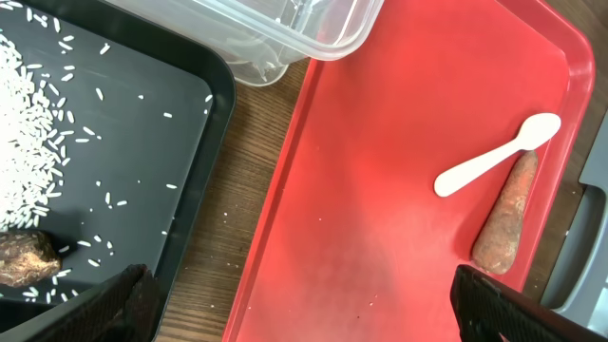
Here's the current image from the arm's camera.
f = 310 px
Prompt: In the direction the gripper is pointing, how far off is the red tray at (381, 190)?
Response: 15.7 cm.

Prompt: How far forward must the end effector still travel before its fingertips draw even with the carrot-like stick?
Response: 17.5 cm.

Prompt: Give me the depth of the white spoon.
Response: 29.0 cm.

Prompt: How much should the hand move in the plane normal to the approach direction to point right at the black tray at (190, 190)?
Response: 7.4 cm to the left, then 2.7 cm down.

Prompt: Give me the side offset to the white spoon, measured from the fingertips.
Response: 18.1 cm to the right.

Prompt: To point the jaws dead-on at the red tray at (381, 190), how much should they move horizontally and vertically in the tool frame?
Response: 6.5 cm to the right, then 5.7 cm down.

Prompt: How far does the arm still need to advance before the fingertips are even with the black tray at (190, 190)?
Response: 10.4 cm.

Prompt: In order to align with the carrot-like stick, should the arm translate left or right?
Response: Right.

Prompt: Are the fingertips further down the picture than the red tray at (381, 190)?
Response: Yes.

